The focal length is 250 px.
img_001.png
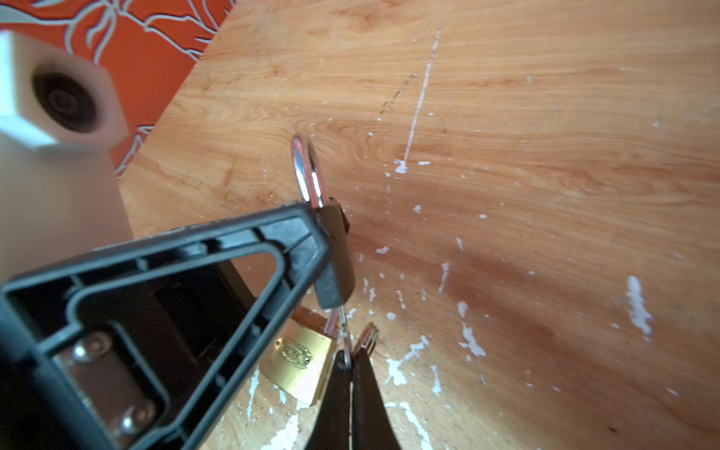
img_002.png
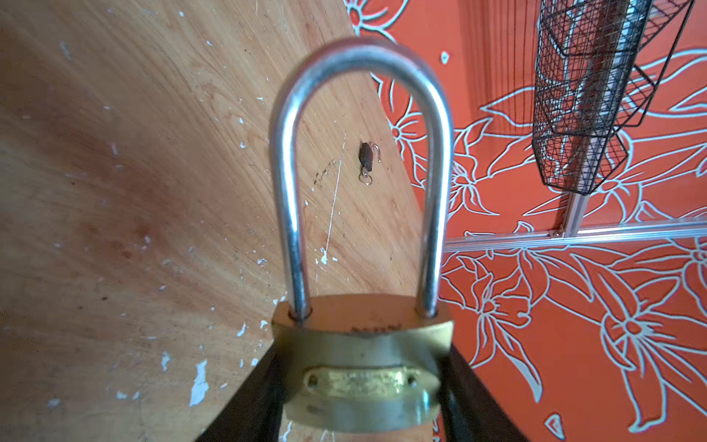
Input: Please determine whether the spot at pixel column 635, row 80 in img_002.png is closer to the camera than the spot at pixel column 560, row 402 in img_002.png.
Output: Yes
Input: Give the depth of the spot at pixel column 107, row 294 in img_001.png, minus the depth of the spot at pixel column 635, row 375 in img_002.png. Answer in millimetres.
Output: -464 mm
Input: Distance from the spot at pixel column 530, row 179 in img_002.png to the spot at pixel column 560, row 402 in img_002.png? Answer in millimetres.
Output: 485 mm
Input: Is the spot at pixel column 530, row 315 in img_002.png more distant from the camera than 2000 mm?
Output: No
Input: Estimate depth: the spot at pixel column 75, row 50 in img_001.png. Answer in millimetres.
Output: 453 mm
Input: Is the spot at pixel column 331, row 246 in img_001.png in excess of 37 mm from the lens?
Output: Yes
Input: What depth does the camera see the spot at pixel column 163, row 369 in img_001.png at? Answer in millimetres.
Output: 74 mm
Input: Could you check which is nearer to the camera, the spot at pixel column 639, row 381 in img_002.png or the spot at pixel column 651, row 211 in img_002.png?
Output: The spot at pixel column 639, row 381 in img_002.png
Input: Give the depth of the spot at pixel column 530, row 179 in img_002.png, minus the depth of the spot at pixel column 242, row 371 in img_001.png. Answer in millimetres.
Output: 556 mm
